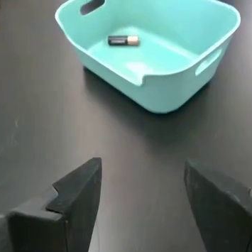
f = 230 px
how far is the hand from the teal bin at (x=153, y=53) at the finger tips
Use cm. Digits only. 32.0
